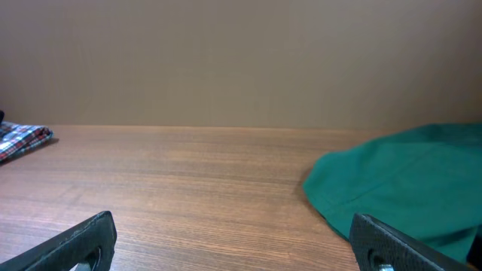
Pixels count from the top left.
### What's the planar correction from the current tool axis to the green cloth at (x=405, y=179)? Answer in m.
You'd move 0.230 meters to the right and 0.125 meters down.

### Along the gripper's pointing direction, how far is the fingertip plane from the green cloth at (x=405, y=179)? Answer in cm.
Roughly 21.0 centimeters.

